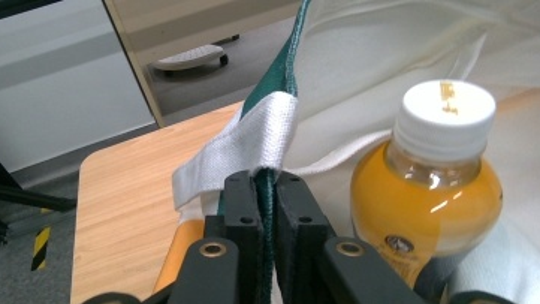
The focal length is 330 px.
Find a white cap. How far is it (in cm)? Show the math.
Location: (448, 108)
Edge pixels: (433, 160), (455, 80)
Size in the image = √((455 − 433)² + (160 − 80)²) = 83 px
Actual size ≈ 3.1 cm
Distance = focal length × actual size ÷ size in the image = 330 × 3.1 ÷ 83 = 12.3 cm
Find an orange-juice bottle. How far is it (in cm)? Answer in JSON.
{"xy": [427, 190], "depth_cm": 12.9}
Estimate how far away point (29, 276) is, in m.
1.095
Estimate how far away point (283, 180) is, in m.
0.106
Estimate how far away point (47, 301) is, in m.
1.012
